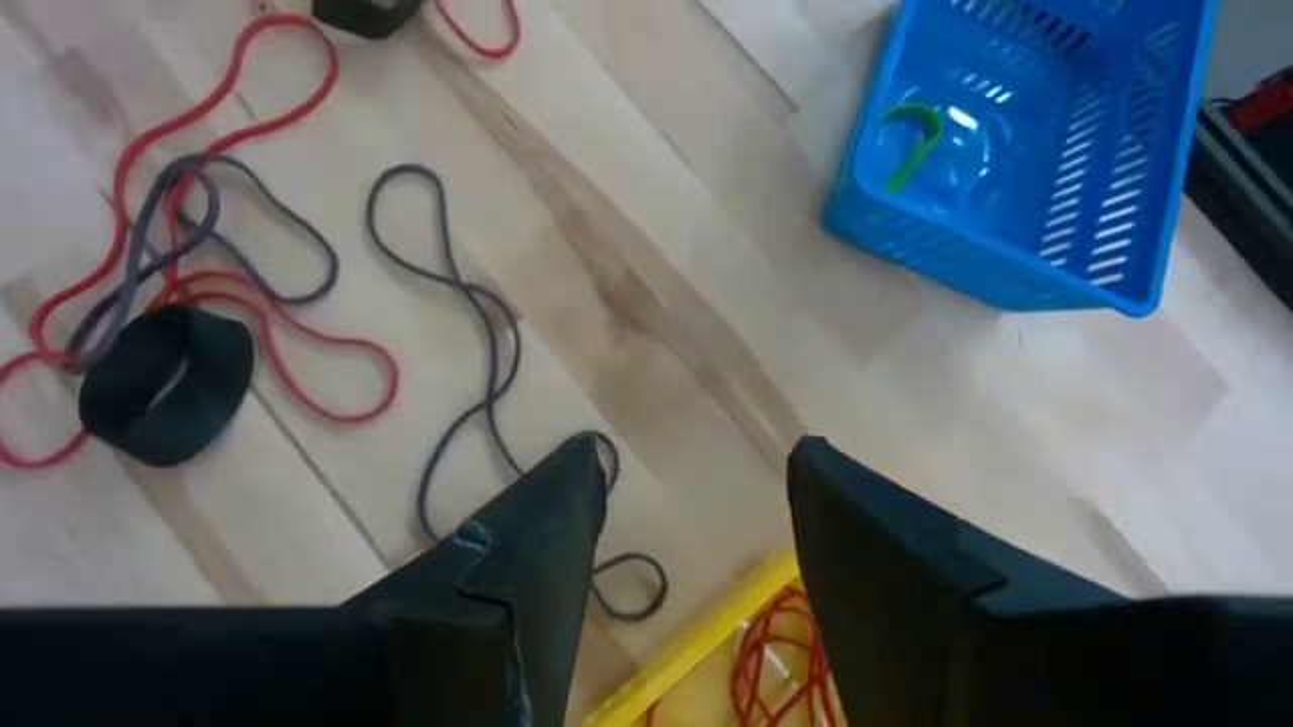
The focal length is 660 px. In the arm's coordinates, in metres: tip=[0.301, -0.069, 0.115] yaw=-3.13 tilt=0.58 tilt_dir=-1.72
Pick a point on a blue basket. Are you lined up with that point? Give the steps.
Blue basket: at (1031, 215)
Going straight down, the gripper lands at: (635, 485)
Gap right in the image ≈ 0.168 m
Gap up in the image ≈ 0.113 m
Image right, in the arm's axes = (cos(yaw), sin(yaw)) = (cos(-3.13), sin(-3.13)) = (-1.000, -0.012)
Image up, in the arm's axes = (-sin(yaw), cos(yaw)) = (0.012, -1.000)
Move = gap right · image right + gap up · image up = 0.168 · (-1.000, -0.012) + 0.113 · (0.012, -1.000) = (-0.167, -0.115) m
Target = tip + move = (0.301, -0.069) + (-0.167, -0.115) = (0.134, -0.184) m
Length of the move = √((-0.167)² + (-0.115)²) = 0.203 m
Lined up (within 0.02 m)? 0.203 ≥ 0.02, so no
